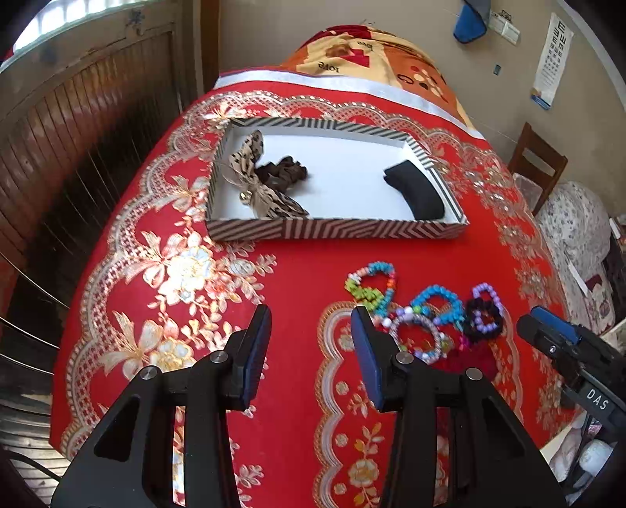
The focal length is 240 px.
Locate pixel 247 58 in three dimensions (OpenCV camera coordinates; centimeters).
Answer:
(-21.6, -68.6, 60.9)

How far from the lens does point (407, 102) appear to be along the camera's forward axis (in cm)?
44.7

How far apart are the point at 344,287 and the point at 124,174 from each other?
0.510m

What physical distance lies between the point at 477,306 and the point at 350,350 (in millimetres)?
161

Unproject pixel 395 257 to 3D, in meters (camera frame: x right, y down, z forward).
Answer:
(0.101, 0.001, 0.272)

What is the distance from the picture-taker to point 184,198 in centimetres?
27.8

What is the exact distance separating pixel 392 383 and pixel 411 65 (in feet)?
2.673

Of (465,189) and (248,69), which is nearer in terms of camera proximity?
(465,189)

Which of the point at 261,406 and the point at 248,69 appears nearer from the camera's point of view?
the point at 261,406

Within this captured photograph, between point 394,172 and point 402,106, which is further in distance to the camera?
point 402,106

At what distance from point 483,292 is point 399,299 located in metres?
0.139

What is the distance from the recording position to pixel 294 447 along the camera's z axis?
156mm

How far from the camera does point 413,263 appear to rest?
272mm

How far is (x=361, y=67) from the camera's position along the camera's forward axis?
45.2cm

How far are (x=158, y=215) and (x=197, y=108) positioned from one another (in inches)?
11.49

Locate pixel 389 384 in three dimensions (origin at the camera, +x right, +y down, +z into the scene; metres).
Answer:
(0.027, 0.043, 0.069)

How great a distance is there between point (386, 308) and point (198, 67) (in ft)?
2.766

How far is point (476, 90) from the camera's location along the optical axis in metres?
0.610

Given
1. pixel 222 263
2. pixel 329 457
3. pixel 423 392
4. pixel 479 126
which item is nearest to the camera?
pixel 423 392

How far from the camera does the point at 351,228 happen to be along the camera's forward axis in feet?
0.835

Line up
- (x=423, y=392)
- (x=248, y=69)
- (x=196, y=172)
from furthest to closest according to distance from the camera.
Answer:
1. (x=248, y=69)
2. (x=196, y=172)
3. (x=423, y=392)

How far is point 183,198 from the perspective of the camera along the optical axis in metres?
0.278

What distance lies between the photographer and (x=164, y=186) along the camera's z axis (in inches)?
11.30
